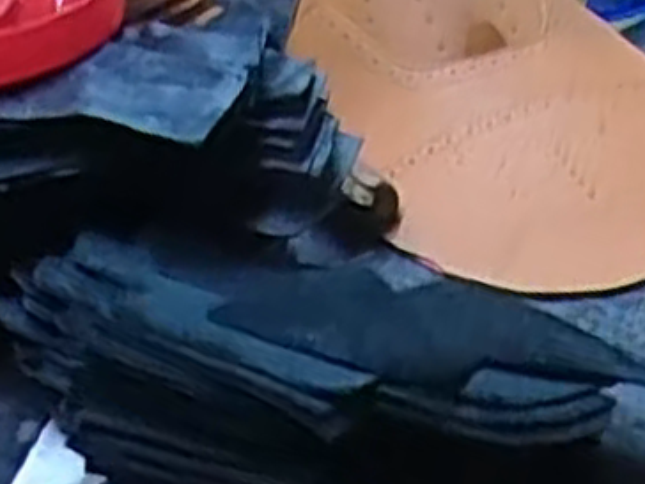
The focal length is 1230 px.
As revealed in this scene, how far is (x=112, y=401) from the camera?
388mm

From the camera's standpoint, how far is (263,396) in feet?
1.191

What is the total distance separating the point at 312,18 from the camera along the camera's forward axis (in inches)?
24.68

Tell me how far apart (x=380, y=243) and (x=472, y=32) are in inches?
4.74

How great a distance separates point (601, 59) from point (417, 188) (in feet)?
0.430

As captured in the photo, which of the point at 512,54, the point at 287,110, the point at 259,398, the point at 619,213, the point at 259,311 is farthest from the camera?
the point at 512,54

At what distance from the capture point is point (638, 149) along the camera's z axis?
0.553 meters

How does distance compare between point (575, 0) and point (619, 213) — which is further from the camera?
point (575, 0)

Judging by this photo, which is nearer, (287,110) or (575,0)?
(287,110)

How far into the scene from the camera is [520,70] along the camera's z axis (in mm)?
581

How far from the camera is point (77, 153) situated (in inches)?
18.06

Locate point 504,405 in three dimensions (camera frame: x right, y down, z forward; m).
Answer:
(0.054, 0.049, 0.370)

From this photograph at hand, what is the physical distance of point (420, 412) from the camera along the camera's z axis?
369 millimetres

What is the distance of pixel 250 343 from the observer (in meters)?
0.379

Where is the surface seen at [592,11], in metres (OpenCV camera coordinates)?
(0.151, -0.130, 0.676)

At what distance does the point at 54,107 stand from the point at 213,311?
10.9cm

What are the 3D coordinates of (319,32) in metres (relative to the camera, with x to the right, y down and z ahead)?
(-0.001, -0.105, 0.623)

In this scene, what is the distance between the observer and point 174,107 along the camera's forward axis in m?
0.450

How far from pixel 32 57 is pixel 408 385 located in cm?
19.2

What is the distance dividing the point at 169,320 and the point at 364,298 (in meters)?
0.071

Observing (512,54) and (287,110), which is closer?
(287,110)

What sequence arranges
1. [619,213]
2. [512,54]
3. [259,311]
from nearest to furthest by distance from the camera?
[259,311] < [619,213] < [512,54]

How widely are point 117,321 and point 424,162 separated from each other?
20.7 cm
